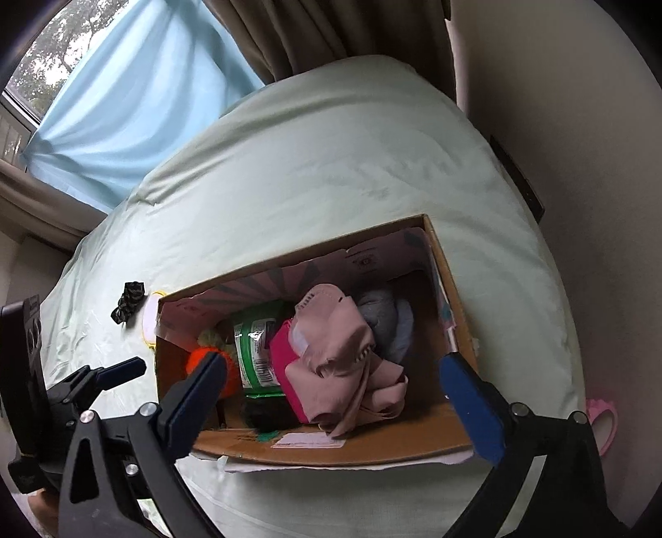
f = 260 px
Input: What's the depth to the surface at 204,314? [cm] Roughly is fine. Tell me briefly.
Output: From the viewpoint of this photo, the surface at 204,314 is 29 cm away.
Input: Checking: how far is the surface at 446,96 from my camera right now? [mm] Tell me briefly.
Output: The surface at 446,96 sits 325 mm from the camera.
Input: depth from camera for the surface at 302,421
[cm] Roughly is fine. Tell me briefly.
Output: The distance between the lens and the surface at 302,421 is 22 cm.
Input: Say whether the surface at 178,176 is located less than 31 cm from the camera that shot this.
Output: No
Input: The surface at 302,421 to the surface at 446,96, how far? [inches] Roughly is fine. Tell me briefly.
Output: The estimated distance from the surface at 446,96 to the surface at 302,421 is 21 in.
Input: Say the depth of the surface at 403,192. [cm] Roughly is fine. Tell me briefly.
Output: Seen from the camera, the surface at 403,192 lies at a depth of 30 cm.
